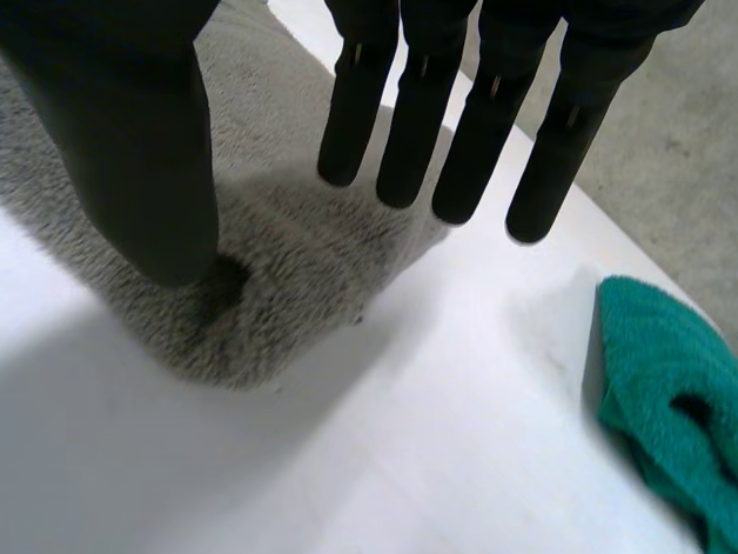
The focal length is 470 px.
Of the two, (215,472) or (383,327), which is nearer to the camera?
(215,472)

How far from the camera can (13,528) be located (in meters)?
0.13

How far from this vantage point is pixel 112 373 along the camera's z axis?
0.526ft

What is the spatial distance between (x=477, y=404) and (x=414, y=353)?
45 mm

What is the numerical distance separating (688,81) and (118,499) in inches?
24.27

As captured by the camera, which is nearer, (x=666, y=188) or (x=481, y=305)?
(x=481, y=305)

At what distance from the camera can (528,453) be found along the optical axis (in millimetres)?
248

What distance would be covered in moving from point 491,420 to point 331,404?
0.10m

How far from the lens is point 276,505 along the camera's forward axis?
0.17 metres

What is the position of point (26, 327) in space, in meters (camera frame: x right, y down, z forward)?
(-0.115, 0.017, 0.153)

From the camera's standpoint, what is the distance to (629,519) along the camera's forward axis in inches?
10.38

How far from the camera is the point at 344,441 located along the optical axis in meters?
0.20

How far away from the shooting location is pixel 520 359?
283 mm

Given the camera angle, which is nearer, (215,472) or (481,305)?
(215,472)

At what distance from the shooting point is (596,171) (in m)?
0.59

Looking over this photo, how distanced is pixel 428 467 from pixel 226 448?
0.304 feet

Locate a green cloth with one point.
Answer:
(671, 394)

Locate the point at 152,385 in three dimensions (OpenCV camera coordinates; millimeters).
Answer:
(-78, 39, 165)
